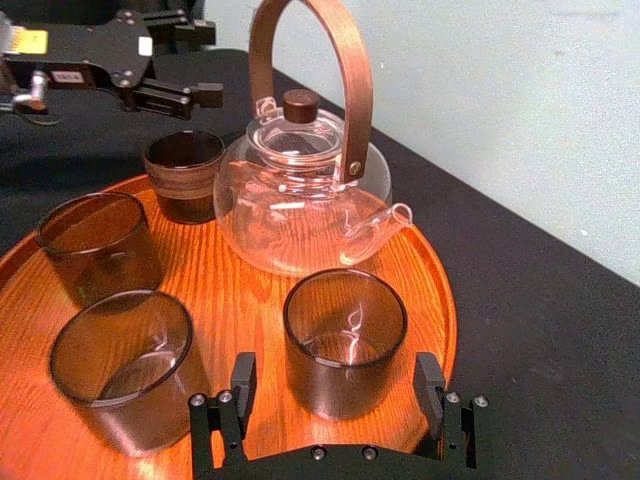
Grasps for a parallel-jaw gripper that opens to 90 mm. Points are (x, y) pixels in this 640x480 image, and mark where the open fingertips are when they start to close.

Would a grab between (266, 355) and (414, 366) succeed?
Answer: Yes

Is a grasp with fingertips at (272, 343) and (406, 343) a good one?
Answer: Yes

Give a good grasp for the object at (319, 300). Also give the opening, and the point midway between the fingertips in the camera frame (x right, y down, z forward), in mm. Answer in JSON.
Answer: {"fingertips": [[265, 334], [417, 355]], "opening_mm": 87, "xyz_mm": [10, 56, 224]}

